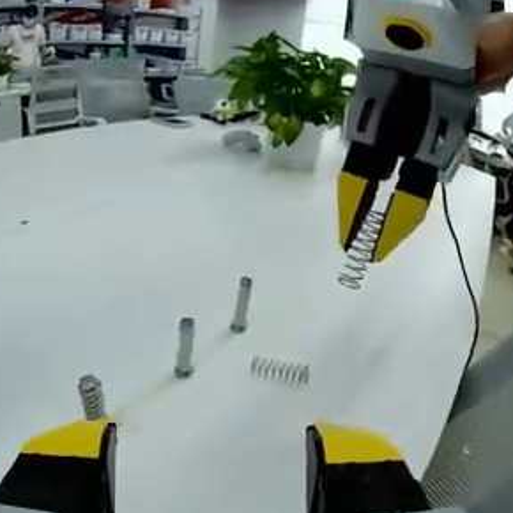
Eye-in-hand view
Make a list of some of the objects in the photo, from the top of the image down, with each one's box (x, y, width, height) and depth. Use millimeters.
1. green potted plant: [218, 32, 138, 138], 785 mm
2. gray mesh chair: [76, 58, 74, 66], 2106 mm
3. gray mesh chair: [27, 65, 54, 69], 2687 mm
4. gray mesh chair: [173, 76, 59, 39], 1498 mm
5. metal bolt: [175, 317, 20, 62], 281 mm

